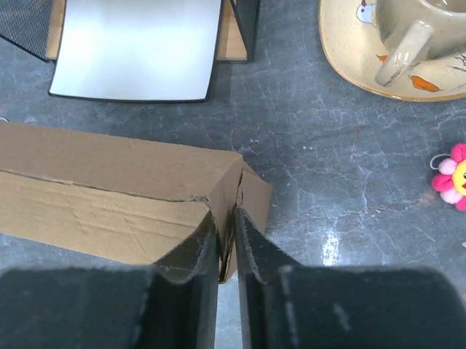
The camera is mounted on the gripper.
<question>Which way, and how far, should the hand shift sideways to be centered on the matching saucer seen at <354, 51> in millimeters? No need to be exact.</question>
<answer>right 135 mm</answer>
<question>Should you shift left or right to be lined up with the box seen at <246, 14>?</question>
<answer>right</answer>
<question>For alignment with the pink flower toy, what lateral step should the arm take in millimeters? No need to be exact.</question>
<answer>right 211 mm</answer>
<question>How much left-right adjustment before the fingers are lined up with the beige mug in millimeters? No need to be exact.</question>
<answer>right 149 mm</answer>
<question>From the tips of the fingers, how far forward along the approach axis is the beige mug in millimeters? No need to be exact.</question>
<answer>around 149 mm</answer>
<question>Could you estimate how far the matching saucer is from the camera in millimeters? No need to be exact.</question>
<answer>around 302 mm</answer>
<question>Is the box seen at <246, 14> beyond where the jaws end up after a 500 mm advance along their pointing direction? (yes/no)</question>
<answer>no</answer>
